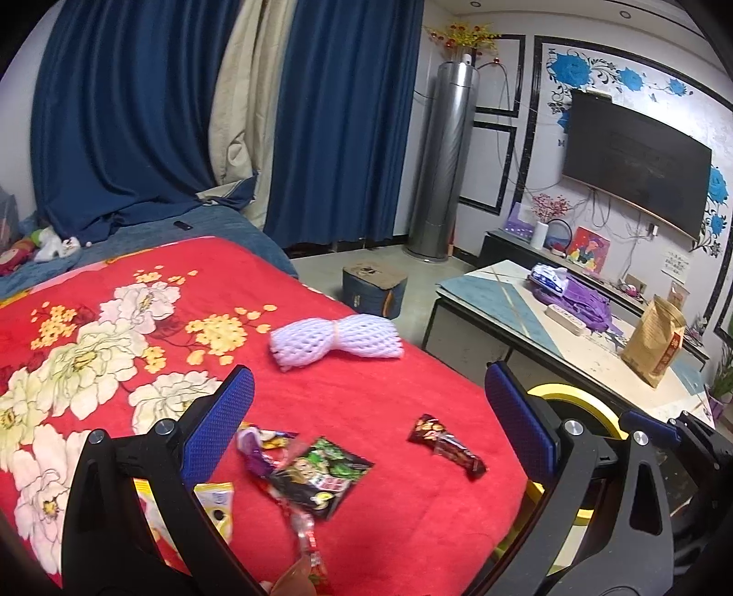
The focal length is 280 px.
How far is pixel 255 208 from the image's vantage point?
66.44 inches

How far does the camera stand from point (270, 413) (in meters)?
0.23

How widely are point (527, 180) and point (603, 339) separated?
1.66 m

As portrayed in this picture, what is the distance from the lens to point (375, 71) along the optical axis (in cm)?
161.2

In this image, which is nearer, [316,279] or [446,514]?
[446,514]

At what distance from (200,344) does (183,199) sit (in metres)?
1.39

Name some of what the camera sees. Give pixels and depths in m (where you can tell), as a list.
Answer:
- red flowered blanket (389,403): 0.268 m
- black-green snack packet (320,477): 0.164 m
- white foam net sleeve (337,341)
- purple wrapper (256,447): 0.164 m
- yellow-rimmed bin (573,409): 0.384 m
- low coffee table (573,339): 0.720 m

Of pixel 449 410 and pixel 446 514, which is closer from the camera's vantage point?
pixel 446 514

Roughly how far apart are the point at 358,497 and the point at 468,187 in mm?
2584

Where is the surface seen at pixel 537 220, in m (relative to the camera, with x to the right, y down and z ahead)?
(1.299, -0.544, 1.820)

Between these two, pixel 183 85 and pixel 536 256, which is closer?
pixel 183 85

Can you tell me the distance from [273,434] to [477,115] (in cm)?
271.8

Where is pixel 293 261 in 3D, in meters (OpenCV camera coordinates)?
(-0.535, -0.225, 2.013)

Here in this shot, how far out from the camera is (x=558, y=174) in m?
1.68

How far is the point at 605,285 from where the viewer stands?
52.87 inches

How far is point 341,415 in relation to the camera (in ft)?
0.81

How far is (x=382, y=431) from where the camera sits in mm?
234

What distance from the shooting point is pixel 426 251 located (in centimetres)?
244.1
